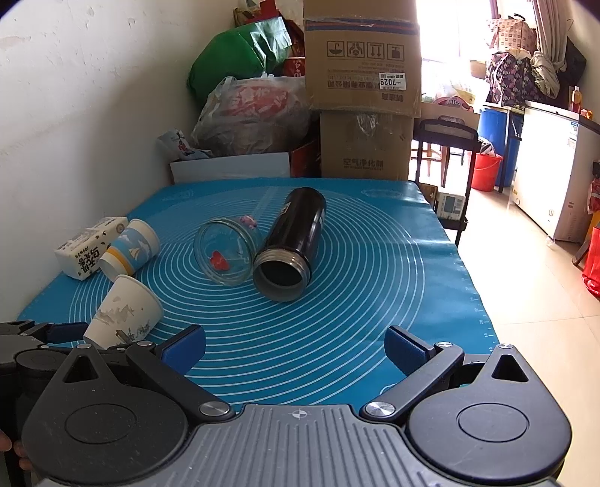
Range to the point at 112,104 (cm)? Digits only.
46.5
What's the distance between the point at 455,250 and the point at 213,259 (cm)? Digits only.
34.8
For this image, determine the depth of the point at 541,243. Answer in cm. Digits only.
121.5
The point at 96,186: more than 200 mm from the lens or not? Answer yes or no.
Yes.
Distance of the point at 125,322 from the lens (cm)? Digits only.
22.7
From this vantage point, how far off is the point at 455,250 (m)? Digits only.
0.378
